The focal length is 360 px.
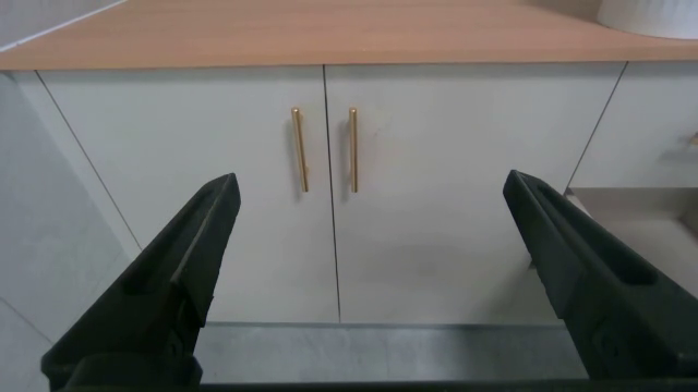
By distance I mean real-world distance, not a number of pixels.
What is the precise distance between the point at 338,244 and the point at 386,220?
0.386ft

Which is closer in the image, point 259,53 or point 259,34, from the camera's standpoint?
point 259,53

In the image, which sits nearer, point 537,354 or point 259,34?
point 259,34

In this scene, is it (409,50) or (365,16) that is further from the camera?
(365,16)

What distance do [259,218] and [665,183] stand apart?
2.404ft

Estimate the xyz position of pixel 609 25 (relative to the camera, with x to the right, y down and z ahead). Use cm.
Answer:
(38.5, -26.0, 52.7)

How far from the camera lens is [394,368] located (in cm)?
97.7

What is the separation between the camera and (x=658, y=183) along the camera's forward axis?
2.054 feet

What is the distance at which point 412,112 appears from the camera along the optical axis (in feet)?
1.754

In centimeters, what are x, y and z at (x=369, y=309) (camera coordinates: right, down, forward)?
(5.2, 27.7, 91.1)

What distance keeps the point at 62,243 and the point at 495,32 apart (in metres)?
0.760

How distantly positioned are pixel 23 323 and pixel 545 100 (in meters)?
0.836

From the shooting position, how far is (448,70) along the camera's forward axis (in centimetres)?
48.8

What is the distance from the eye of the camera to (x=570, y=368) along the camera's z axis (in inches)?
37.90

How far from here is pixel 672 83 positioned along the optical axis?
0.503 metres

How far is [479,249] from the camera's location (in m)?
0.747

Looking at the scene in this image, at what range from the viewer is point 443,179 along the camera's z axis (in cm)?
62.1
